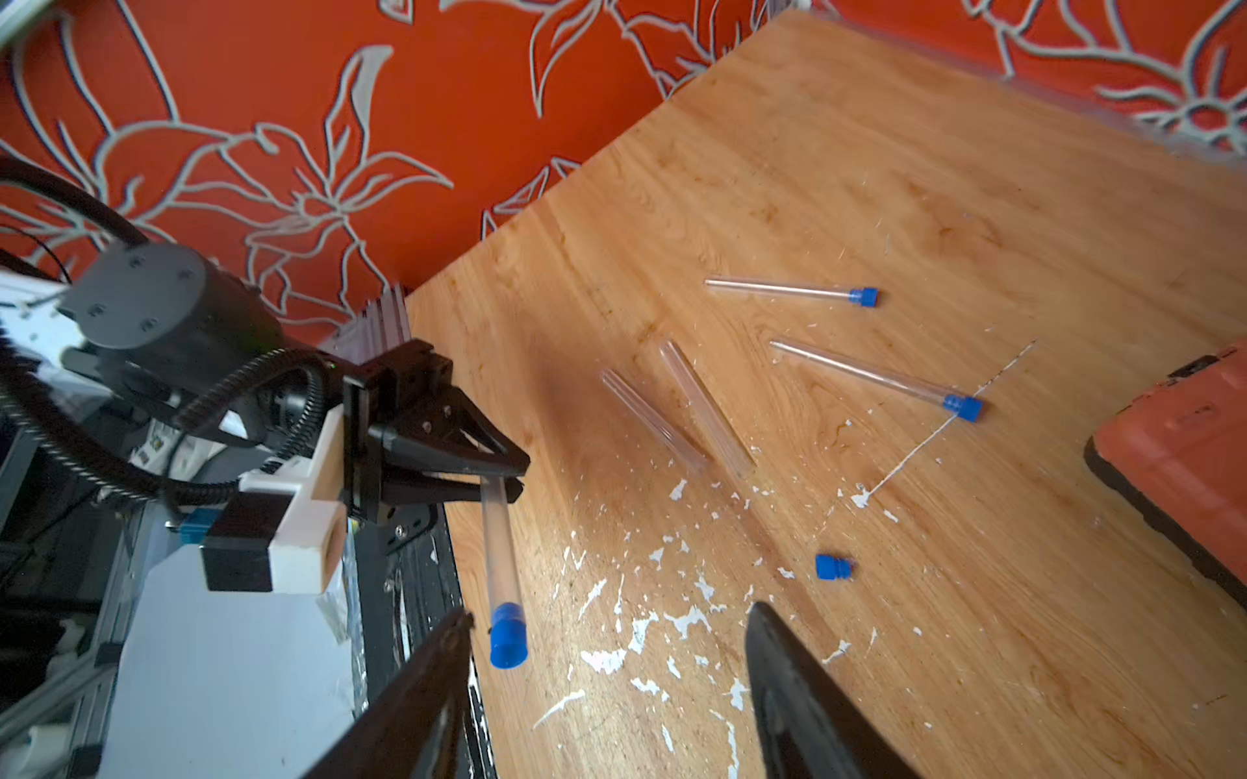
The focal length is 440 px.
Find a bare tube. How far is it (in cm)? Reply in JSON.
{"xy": [725, 445], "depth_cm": 38.8}
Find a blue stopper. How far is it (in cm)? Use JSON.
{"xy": [968, 407], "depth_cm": 31.8}
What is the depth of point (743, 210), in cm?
50.3
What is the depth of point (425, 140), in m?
0.601
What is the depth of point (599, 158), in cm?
65.8
